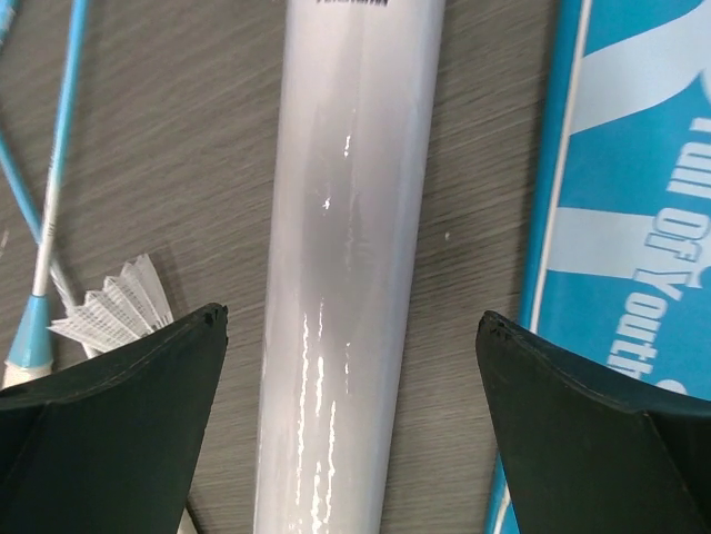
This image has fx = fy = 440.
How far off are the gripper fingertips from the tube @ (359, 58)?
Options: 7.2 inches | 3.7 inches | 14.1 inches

3.7 inches

